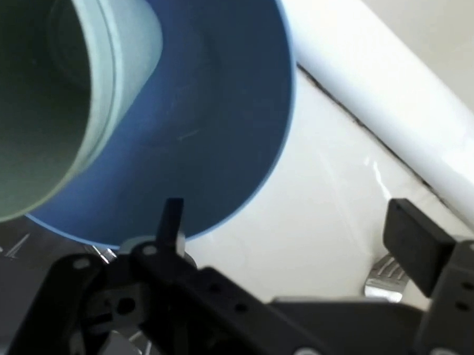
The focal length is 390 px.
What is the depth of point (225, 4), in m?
0.195
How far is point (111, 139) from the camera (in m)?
0.249
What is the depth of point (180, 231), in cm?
13.6
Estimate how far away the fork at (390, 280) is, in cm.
26.7
